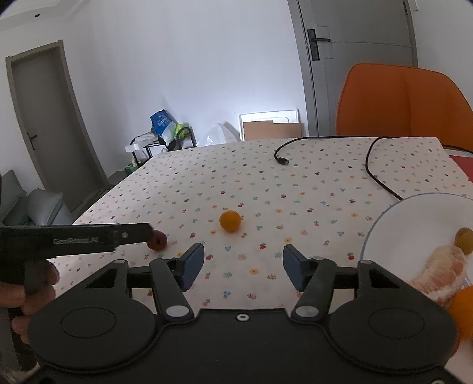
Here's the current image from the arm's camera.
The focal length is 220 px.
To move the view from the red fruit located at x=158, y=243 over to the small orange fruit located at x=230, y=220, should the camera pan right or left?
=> right
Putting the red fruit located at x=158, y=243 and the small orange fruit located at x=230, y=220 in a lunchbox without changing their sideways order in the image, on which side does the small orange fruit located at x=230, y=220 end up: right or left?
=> right
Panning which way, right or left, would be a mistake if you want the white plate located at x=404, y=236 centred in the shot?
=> left
